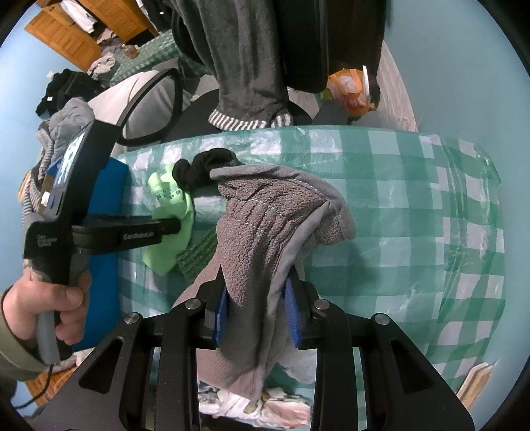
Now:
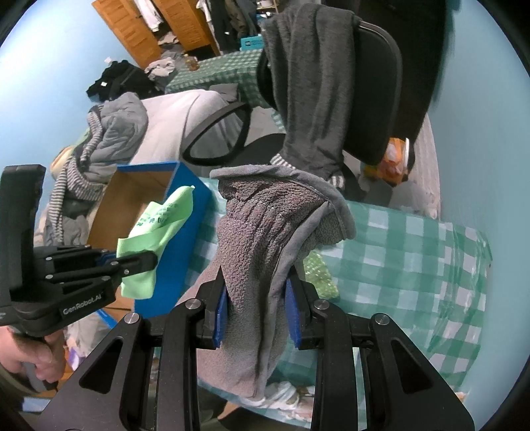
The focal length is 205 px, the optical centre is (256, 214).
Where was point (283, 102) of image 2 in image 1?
[205, 54]
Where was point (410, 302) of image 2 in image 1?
[400, 255]
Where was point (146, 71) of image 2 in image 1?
[89, 73]
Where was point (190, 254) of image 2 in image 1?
hidden
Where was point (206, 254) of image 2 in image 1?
hidden
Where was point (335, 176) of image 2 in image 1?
[279, 116]
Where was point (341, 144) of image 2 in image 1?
[276, 77]
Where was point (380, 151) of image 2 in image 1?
[321, 69]
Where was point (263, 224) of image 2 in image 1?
moved
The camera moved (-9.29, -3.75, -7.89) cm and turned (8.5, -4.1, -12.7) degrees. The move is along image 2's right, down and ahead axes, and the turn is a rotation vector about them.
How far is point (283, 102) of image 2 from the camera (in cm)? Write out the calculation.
Match in image 1: (205, 54)
Lens distortion: too large to triangulate
Estimated depth: about 55.2 cm
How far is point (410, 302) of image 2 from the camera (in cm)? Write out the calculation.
Match in image 1: (400, 255)
Lens distortion: too large to triangulate
Estimated depth: about 22.3 cm
